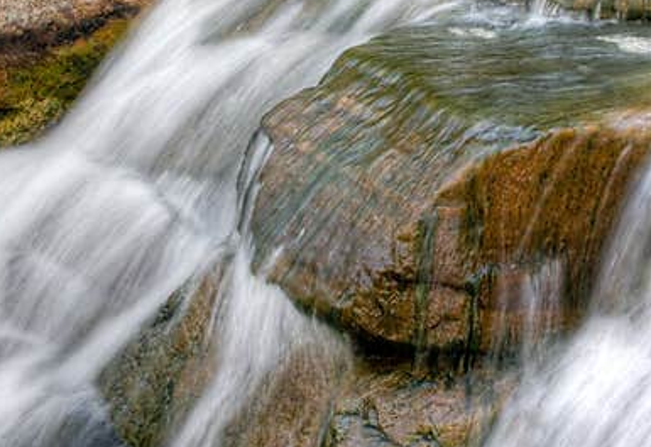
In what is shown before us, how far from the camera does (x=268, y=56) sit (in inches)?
217

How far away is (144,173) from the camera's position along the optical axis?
539 centimetres

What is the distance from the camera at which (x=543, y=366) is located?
3877 millimetres

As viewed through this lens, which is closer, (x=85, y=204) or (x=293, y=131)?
(x=293, y=131)

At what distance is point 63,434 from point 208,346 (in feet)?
1.96

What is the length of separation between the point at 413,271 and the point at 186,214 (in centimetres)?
142

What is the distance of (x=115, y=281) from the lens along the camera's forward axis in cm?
494

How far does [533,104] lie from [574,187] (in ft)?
0.97

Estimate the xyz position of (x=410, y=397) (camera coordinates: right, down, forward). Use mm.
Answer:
(231, 473, 3860)

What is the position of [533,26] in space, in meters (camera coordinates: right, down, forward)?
(0.73, -0.69, 4.91)

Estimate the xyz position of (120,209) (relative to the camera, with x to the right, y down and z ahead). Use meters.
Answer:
(-0.75, -0.05, 5.22)

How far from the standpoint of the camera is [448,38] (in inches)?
187

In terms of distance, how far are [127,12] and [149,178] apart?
110cm

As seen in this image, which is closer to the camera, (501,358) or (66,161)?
(501,358)

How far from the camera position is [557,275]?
12.8 feet

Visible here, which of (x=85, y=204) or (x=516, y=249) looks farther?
(x=85, y=204)

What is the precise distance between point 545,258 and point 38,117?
9.64 ft

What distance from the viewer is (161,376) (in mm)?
4455

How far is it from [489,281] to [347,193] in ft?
1.56

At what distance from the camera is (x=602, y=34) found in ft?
15.5

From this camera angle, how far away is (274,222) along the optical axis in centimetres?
413
